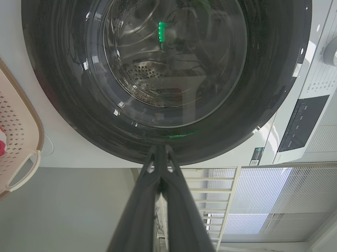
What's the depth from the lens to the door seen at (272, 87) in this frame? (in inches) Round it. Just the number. 13
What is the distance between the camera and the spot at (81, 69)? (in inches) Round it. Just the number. 12
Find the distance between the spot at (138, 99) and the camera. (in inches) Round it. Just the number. 16
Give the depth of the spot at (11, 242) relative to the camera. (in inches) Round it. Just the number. 18
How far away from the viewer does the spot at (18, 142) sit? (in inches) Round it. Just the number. 15
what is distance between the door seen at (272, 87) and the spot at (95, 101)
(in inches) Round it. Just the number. 13
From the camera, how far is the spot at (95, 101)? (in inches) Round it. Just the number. 14
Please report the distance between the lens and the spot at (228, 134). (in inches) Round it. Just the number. 15
